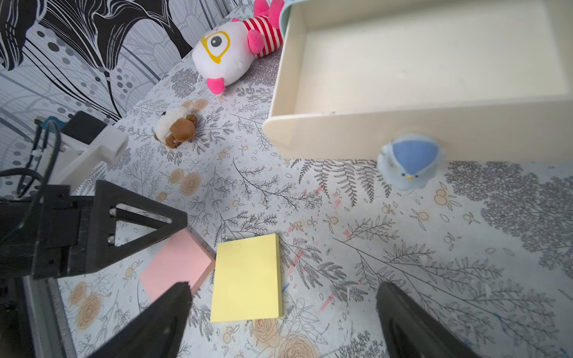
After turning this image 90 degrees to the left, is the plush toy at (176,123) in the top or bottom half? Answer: bottom
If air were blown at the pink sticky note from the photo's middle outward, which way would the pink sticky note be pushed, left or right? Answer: left
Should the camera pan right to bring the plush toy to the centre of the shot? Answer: no
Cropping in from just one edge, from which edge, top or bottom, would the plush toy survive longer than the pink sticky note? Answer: bottom
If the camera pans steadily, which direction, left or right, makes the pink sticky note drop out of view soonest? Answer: right
